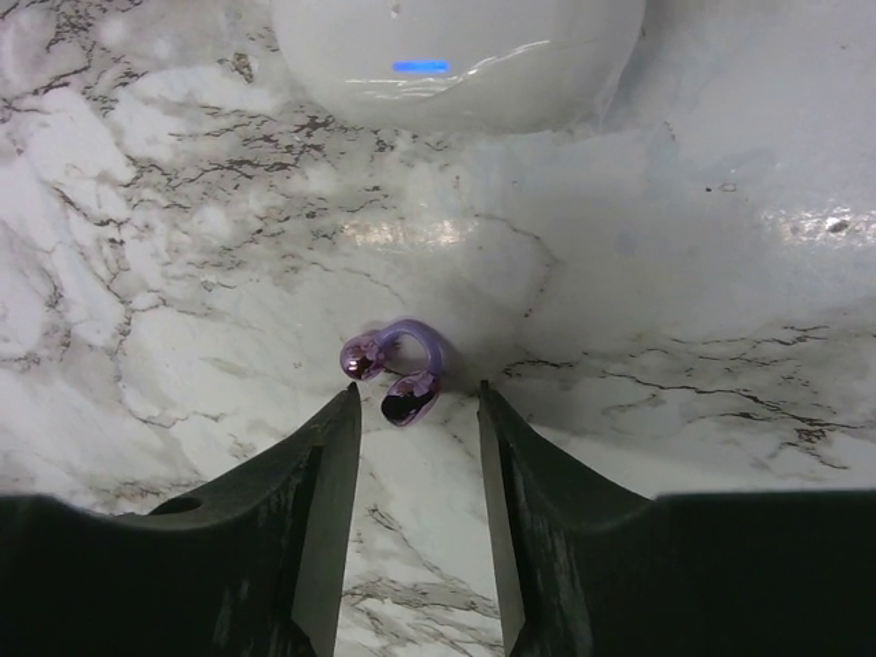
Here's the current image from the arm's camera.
distance from fingertips to the purple earbud @ x=412, y=396: 0.3 centimetres.
